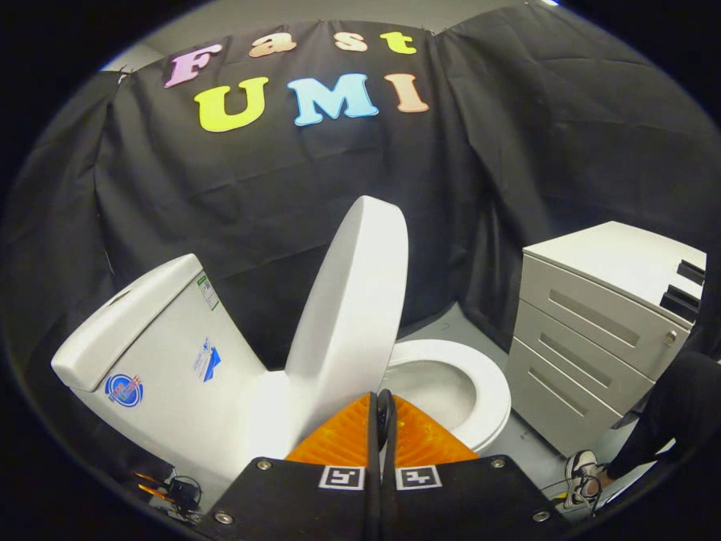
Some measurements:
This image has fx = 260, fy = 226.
Question: how far between the surface at (368, 135) and the white drawer cabinet at (604, 325)
Answer: 1.084 metres

Question: What's the distance between the surface at (456, 146) and the surface at (453, 330)?
Answer: 0.986 metres

Question: Camera-to-surface at (456, 146) range?
Answer: 1.055 metres

Question: For the log: distance between the surface at (437, 216) and the surface at (594, 244)?
Answer: 0.810 metres

Question: Quick one: depth of the surface at (368, 135)?
Answer: 0.976 metres

